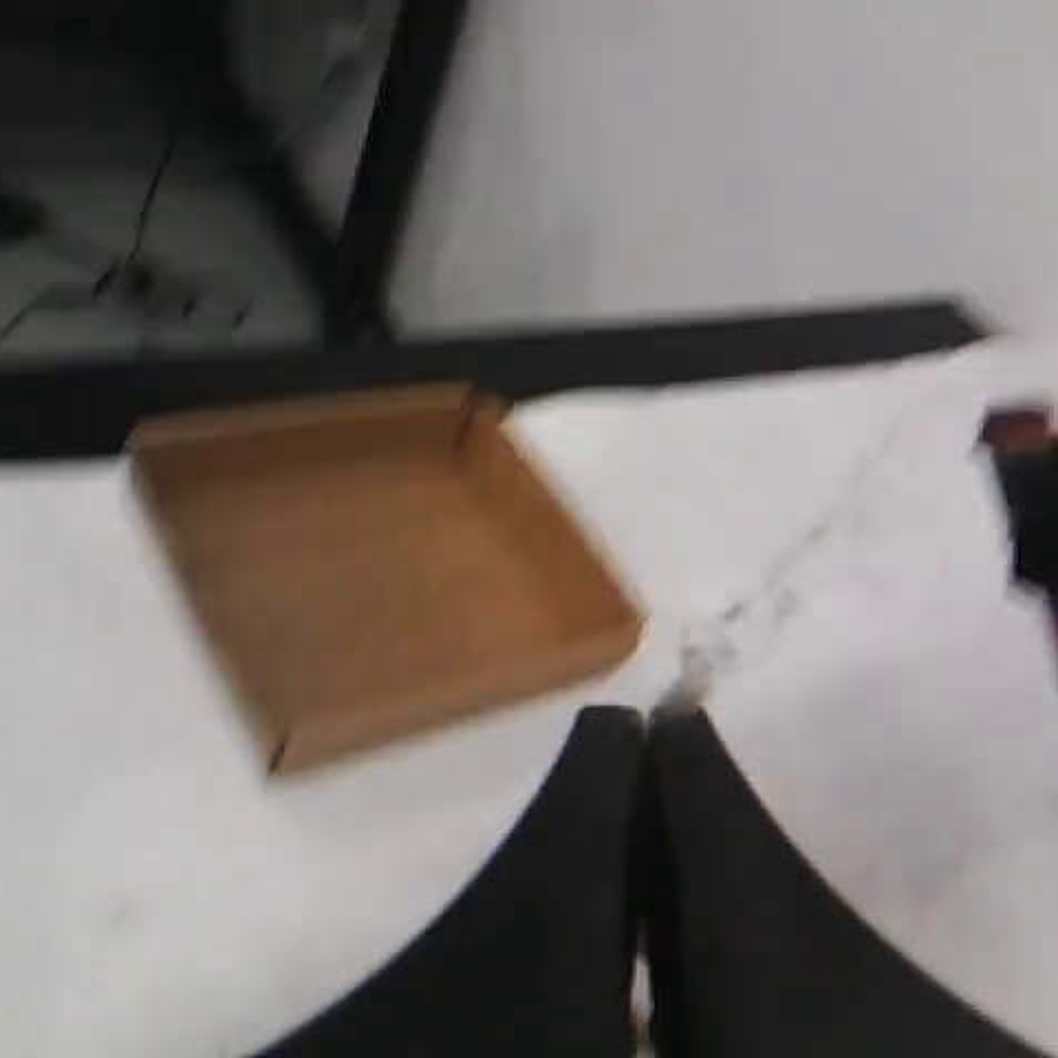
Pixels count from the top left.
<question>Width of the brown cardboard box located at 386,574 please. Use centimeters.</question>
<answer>Just about 15.7 centimeters.</answer>
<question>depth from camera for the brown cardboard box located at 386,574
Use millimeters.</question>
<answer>That's 425 millimeters.</answer>
